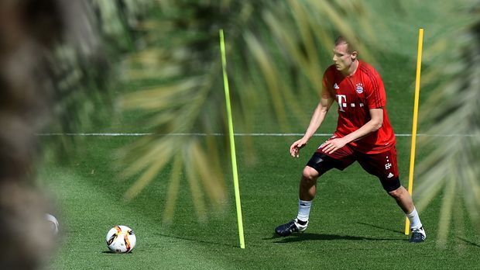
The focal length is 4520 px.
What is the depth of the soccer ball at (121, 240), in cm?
3551.0
